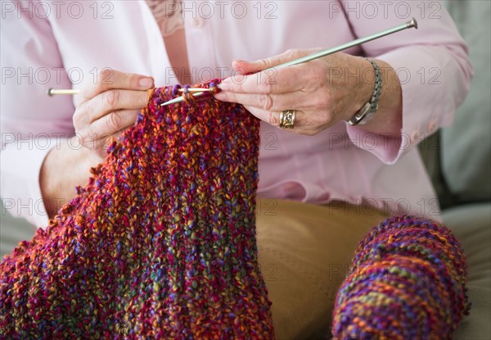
Question: How long is it, the metal knitting needle at (322, 52)?
[1] 23cm
[2] 57cm
[3] 37cm
Answer: 1

Question: Looking at this photo, what's the depth of the silver bracelet?
[1] 90cm
[2] 183cm
[3] 128cm
[4] 63cm
Answer: 1

Question: Straight-line distance, the metal knitting needle at (322, 52) to the silver bracelet at (372, 102)?
[1] 12cm
[2] 8cm
Answer: 1

